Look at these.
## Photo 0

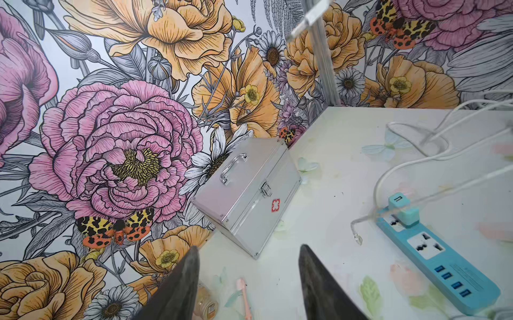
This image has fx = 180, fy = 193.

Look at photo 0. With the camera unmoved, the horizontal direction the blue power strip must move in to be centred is left.
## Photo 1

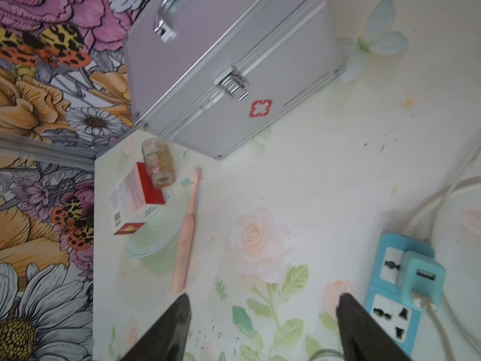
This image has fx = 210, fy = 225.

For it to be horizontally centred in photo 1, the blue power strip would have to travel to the left.
